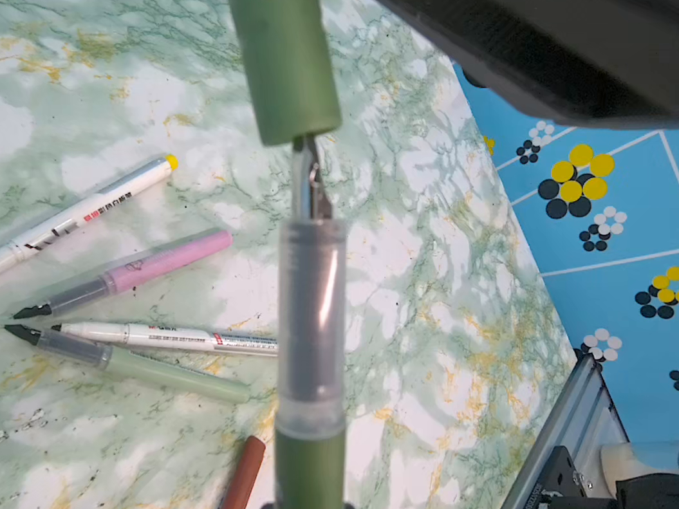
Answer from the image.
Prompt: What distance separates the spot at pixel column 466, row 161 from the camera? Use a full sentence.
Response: The range from the camera to the spot at pixel column 466, row 161 is 58 centimetres.

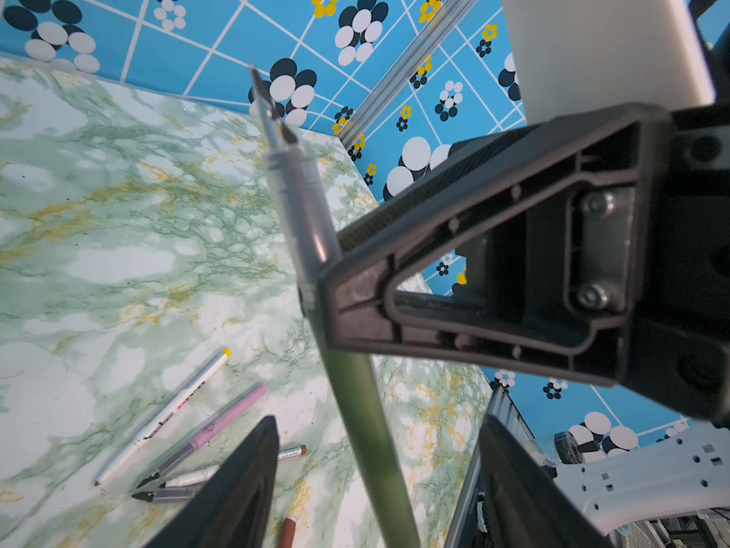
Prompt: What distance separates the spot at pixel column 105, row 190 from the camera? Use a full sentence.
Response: The range from the camera to the spot at pixel column 105, row 190 is 33 centimetres.

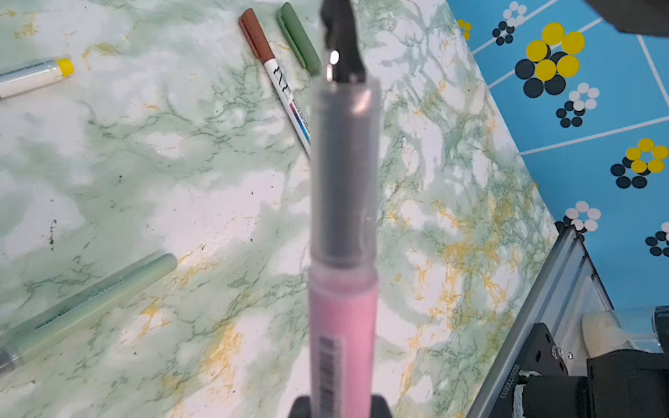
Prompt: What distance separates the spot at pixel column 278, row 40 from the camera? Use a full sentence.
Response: The range from the camera to the spot at pixel column 278, row 40 is 34 centimetres.

